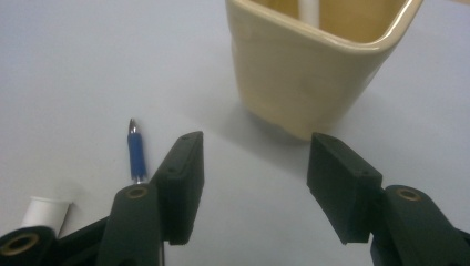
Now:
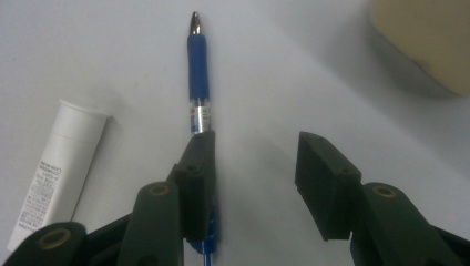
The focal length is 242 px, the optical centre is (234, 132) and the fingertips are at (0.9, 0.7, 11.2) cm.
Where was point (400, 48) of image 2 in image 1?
[263, 118]
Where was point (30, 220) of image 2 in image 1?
out of view
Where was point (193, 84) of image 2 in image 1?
[133, 167]
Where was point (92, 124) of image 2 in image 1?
[57, 211]
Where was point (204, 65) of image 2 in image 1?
[140, 153]
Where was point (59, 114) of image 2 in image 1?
[29, 208]
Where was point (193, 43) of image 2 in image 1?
[131, 139]
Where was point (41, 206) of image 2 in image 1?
out of view
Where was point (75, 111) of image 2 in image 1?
[43, 202]
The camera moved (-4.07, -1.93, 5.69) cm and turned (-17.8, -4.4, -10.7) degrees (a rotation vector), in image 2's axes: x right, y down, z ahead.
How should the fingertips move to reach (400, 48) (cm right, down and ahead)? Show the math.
In image 1: (263, 118)
Lens distortion: small
With the camera's turn undone = (263, 118) rotated by (17.8, 4.4, 10.7) degrees = (294, 46)
Disparity in x = 294 - 400 = -106 px
Pixels from centre = 294 - 234 = 60 px
Depth = (focal length * move right - pixels from centre * move ahead) / disparity = (242 * (-4.07) - 60 * 5.69) / (-106) = (-984.94 - 341.4) / (-106) = -1326.34 / (-106) = 12.5 cm
Right of the camera = (x - centre x) * depth / focal length = (400 - 234) * 12.5 / 242 = 8.6 cm
Down from the camera = (y - centre y) * depth / focal length = (48 - 132) * 12.5 / 242 = -4.3 cm
Offset = (right, down, depth) - fingertips = (8.6, -4.3, 12.5) - (0.9, 0.7, 11.2) = (7.7, -5.0, 1.3) cm
Between the fingers? no
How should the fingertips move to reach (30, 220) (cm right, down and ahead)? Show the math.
In image 1: out of view, so can't triangulate
Depth: about 13.1 cm
Right of the camera: about -11.2 cm
Down from the camera: about 4.8 cm
Offset = (right, down, depth) - fingertips = (-11.2, 4.8, 13.1) - (0.9, 0.7, 11.2) = (-12.1, 4.1, 1.9) cm
Between the fingers? no
